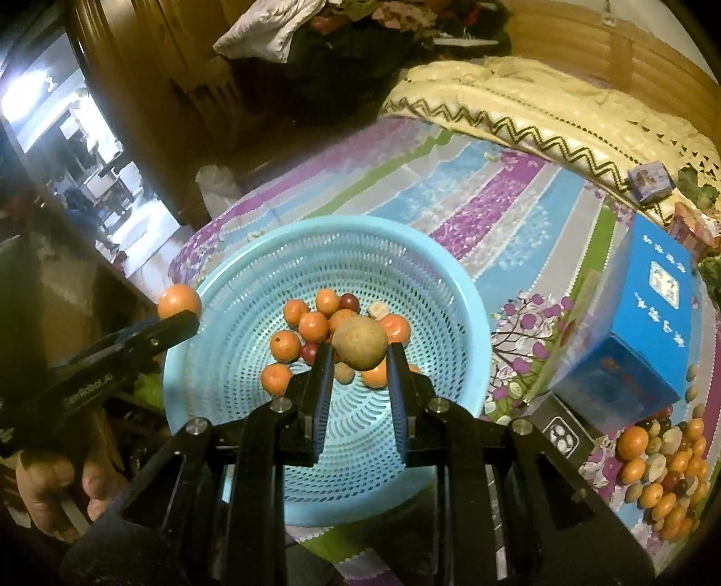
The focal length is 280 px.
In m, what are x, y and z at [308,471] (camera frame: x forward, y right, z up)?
(0.255, -0.053, -0.205)

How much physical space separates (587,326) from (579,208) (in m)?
0.389

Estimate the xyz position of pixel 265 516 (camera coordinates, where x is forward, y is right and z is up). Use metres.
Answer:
(0.041, -0.019, -0.049)

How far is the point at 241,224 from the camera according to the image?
1.883 ft

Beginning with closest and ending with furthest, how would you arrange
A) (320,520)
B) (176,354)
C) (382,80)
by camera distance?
(320,520) < (176,354) < (382,80)

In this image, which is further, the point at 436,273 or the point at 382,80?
the point at 382,80

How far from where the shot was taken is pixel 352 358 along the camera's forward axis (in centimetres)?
11.3

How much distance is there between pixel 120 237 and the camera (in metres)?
2.214

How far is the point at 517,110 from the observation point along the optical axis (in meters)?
0.550

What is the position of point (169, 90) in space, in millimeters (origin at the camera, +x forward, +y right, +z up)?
(813, -866, 912)

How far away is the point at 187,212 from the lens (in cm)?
130.9

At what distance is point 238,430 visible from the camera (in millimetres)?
71

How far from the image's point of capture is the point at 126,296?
1.090 metres

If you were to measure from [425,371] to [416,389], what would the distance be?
0.234m

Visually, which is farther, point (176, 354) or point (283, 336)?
point (283, 336)

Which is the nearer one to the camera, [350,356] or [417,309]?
[350,356]

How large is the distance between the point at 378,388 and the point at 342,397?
45mm

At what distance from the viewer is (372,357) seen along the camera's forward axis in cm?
11.4

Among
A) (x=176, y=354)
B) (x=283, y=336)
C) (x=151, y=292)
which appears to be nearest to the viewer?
(x=176, y=354)

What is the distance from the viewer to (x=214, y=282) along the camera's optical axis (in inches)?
13.13

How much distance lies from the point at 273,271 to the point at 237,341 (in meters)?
0.114

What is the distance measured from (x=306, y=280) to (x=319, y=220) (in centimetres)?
9.1

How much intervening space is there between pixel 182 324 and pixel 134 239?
9.152 ft
